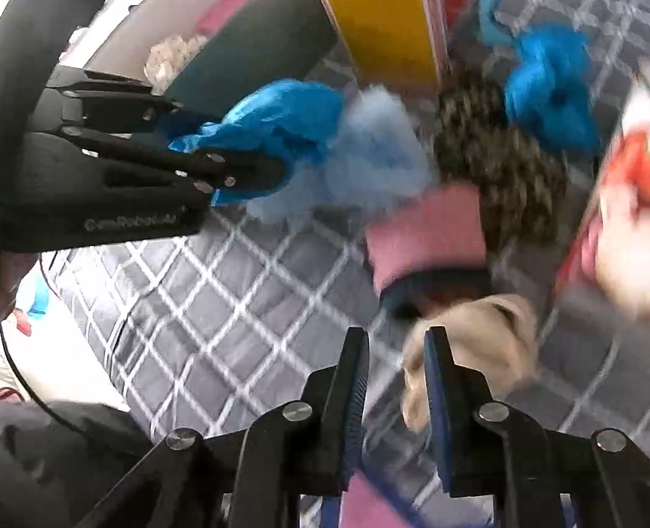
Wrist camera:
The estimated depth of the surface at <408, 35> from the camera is 20.0 centimeters.
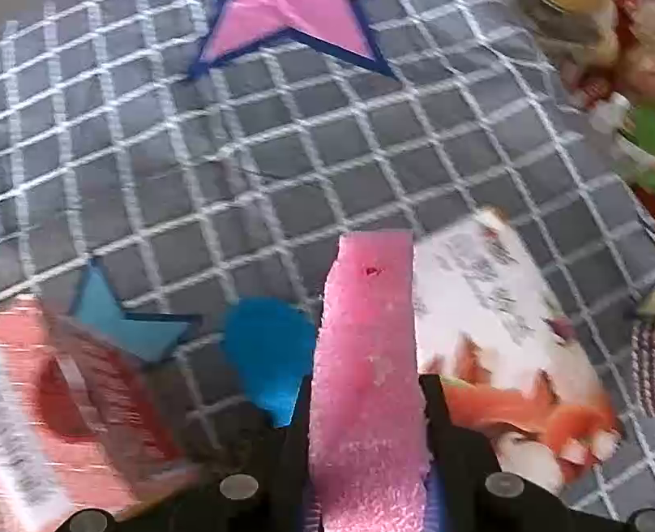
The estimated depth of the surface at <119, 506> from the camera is 13.1 centimeters.
